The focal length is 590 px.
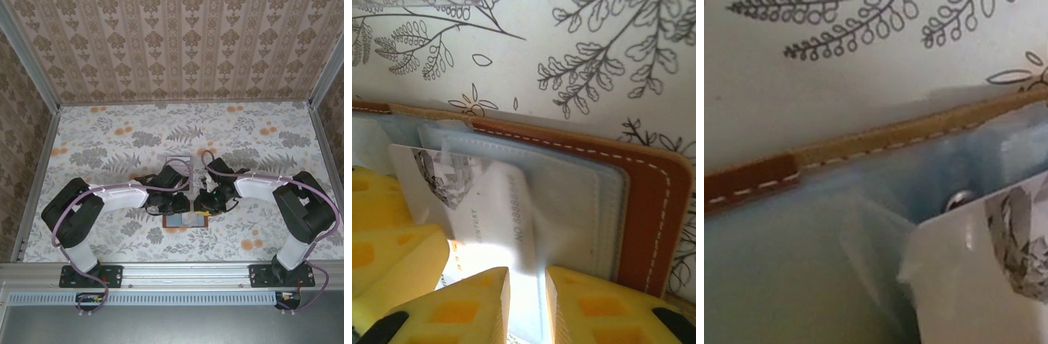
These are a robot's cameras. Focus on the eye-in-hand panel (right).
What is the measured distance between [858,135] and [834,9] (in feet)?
0.054

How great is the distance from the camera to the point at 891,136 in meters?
0.081

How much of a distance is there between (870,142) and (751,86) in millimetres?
17

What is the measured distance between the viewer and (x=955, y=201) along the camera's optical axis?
0.277 ft

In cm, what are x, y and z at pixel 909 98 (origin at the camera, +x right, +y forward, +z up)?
(0.5, 8.3, 1.0)

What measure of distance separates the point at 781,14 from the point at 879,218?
0.097 ft

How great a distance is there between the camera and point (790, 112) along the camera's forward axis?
0.256 ft

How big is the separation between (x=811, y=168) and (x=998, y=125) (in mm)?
27

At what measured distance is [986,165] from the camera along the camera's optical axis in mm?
84

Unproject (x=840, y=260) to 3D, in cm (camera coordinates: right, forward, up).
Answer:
(-0.5, 8.3, -1.2)

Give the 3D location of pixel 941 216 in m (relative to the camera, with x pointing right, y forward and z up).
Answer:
(0.009, 0.078, -0.006)

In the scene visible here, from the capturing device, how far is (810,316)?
0.084m

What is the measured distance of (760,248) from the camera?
0.079 metres

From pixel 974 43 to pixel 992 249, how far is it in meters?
0.030

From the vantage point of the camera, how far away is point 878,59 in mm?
80

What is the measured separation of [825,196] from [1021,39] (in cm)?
3.7

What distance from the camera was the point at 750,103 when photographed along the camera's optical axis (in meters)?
0.076

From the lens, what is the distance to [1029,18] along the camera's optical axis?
8.5 cm
